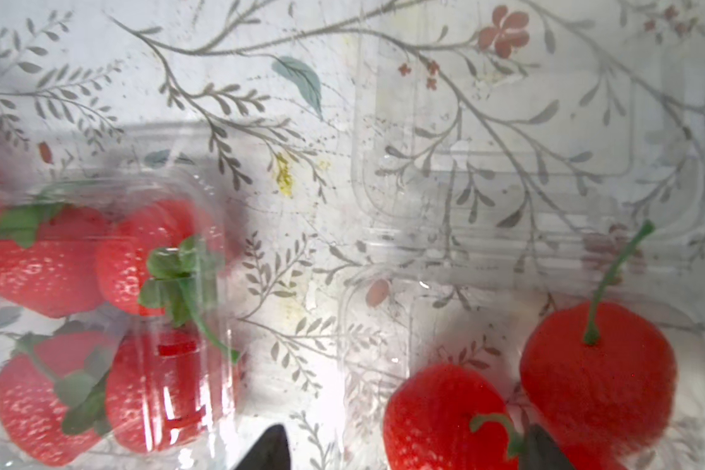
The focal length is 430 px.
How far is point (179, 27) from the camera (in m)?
0.167
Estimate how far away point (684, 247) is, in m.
0.132
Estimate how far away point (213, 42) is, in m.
0.164
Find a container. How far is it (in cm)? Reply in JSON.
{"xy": [101, 258], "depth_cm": 13.6}
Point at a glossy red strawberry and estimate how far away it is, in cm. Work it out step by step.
Position in the image: (450, 465)
Opposite edges: (386, 453), (507, 433)
Size in pixels = sqrt((507 - 386)^2 + (453 - 433)^2) = 123 px
True size: about 3.6 cm
Depth = focal length * true size / size in pixels = 430 * 3.6 / 123 = 12.6 cm
